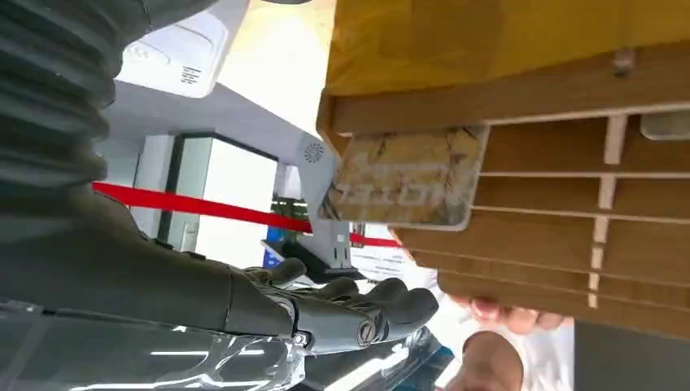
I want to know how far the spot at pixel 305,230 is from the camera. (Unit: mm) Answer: ~1588 mm
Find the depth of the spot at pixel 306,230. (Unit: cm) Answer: ~159.6 cm
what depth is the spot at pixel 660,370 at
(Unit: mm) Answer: ~280 mm
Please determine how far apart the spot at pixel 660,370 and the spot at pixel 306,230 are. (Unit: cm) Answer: ~138.5 cm
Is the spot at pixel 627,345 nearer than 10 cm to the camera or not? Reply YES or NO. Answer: NO
